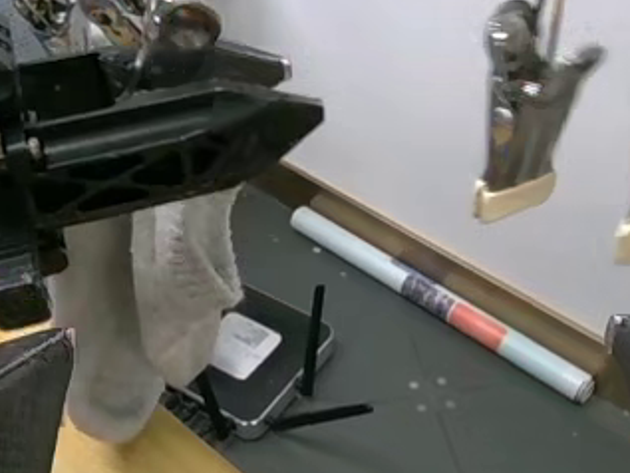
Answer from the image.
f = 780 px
Question: Measure the straight-line distance from point (x=171, y=70) to point (x=52, y=130). Measure in cm. Tell me briefly.
Answer: Point (x=171, y=70) and point (x=52, y=130) are 4.0 cm apart.

Question: What depth does the camera see point (x=171, y=70) at in cm? Tell me briefly.
Answer: Looking through the camera, point (x=171, y=70) is about 20.0 cm away.

Question: What's the depth of point (x=187, y=179) in this frame in cm? Tell me briefly.
Answer: In this image, the depth of point (x=187, y=179) is roughly 18.4 cm.

Question: Find the depth of point (x=358, y=249). Measure in cm. Tell me briefly.
Answer: Point (x=358, y=249) lies at roughly 140.4 cm from the camera.

Question: What's the depth of point (x=287, y=126) in this frame in cm? Tell me briefly.
Answer: The distance between the lens and point (x=287, y=126) is 18.7 cm.

Question: Which one is less deep in the scene, point (x=52, y=130) or point (x=104, y=438)? Tell me briefly.
Answer: Out of point (x=52, y=130) and point (x=104, y=438), closest to the camera is point (x=52, y=130).

